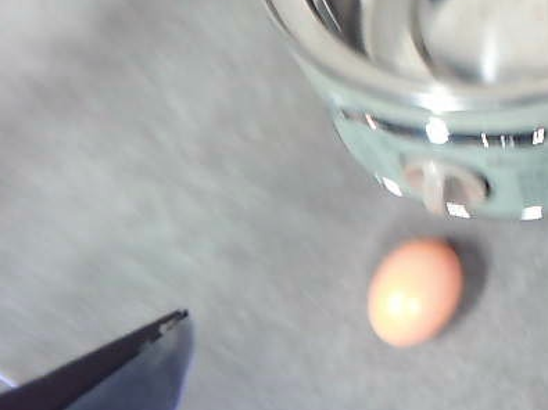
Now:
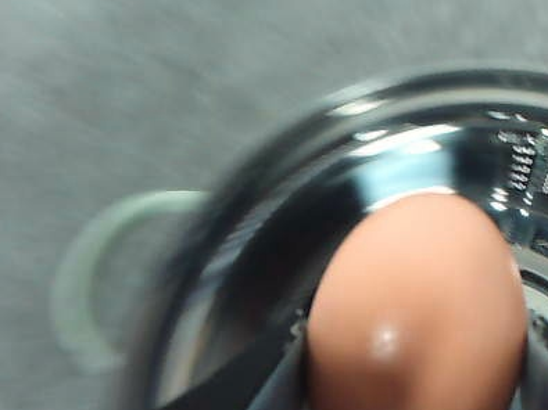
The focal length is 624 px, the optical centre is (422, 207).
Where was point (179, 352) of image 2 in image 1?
out of view
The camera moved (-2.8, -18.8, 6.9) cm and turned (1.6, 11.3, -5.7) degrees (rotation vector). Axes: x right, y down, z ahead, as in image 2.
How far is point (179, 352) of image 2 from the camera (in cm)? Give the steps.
In image 1: out of view, so can't triangulate
Depth by eye: about 21.6 cm
